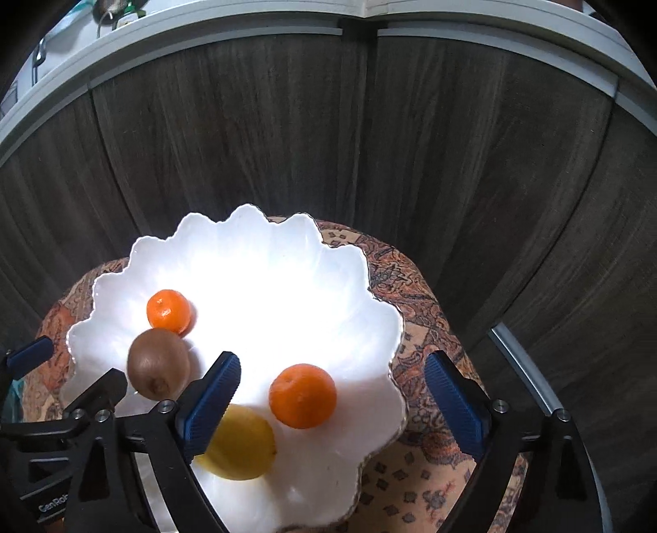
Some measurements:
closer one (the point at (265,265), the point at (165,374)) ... the point at (165,374)
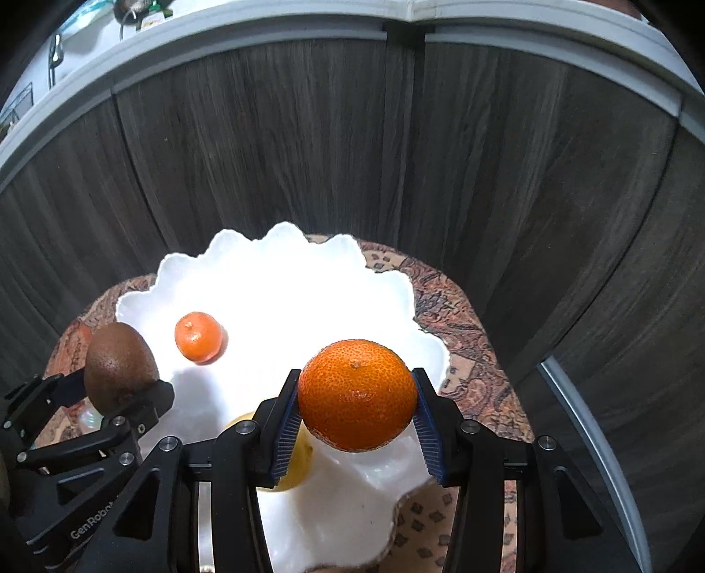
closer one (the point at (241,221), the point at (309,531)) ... the point at (309,531)
